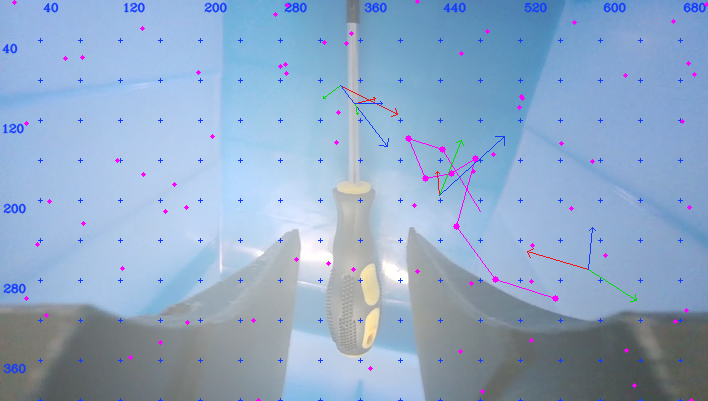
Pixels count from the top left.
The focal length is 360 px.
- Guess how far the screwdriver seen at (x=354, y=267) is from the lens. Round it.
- Maybe 15 centimetres.
